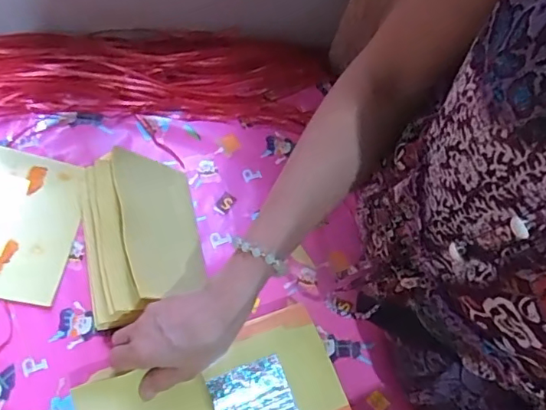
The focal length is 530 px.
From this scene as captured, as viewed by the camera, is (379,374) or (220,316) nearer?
(220,316)

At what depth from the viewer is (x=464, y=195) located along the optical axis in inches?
12.04

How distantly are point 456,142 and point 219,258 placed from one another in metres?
0.354

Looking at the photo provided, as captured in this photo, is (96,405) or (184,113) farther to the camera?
(184,113)

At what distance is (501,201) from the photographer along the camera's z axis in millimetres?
281

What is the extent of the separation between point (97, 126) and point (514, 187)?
0.500 metres

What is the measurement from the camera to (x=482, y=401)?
0.425 metres

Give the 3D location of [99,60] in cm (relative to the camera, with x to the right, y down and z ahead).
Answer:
(-21.0, -17.3, 64.9)

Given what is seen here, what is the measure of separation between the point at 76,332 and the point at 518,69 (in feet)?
1.522

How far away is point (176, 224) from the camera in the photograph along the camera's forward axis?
57.9cm

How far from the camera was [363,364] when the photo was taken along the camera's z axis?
573 mm

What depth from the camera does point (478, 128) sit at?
276 millimetres

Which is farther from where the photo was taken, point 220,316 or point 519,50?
point 220,316

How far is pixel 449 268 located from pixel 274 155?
0.357 m

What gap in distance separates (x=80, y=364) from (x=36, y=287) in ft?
0.302

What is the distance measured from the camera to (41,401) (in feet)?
1.650

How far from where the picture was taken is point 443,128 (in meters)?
0.323

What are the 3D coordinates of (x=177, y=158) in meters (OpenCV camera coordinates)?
(-0.115, -0.055, 0.639)

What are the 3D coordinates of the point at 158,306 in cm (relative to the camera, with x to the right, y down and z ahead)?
(-10.2, 9.1, 46.8)

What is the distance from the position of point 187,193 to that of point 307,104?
20.7 centimetres

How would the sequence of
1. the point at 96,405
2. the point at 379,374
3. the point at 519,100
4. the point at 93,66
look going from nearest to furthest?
the point at 519,100 → the point at 96,405 → the point at 379,374 → the point at 93,66

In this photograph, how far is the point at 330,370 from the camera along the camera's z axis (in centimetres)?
56.7

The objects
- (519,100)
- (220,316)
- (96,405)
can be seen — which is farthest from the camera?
(96,405)
